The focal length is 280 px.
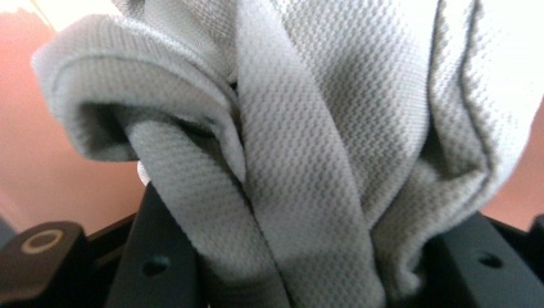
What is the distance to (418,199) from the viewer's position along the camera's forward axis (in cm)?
6.1

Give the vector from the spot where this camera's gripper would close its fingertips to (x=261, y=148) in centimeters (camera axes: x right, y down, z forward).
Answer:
(-0.7, 0.3, -4.8)

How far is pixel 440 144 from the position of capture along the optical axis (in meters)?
0.06

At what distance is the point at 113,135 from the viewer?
71 mm

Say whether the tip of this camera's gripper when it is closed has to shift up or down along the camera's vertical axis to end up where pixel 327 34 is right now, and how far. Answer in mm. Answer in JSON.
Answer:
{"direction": "up", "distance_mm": 21}

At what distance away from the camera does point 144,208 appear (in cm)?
7.0

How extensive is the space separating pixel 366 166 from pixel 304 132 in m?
0.02

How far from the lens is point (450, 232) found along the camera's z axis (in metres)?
0.06

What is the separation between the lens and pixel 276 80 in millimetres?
59

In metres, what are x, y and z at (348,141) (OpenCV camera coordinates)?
(0.017, -0.003, 0.063)

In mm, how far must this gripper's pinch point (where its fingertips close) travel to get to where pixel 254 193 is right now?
48

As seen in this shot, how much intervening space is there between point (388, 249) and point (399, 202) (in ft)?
0.04

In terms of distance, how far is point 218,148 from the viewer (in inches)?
2.58

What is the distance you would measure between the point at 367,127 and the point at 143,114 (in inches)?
1.98

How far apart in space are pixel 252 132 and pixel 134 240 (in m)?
0.04

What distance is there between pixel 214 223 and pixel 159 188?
0.01 m

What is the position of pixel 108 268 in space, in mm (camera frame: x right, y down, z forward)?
(-41, 28, 69)

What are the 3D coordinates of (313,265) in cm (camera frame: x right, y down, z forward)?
(0.9, 2.5, 6.2)

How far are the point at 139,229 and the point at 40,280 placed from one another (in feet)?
0.06

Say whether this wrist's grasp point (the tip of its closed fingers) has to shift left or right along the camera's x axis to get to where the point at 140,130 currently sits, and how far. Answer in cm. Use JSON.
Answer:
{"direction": "left", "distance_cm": 3.5}

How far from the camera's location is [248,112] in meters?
0.06

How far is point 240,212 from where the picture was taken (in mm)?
63
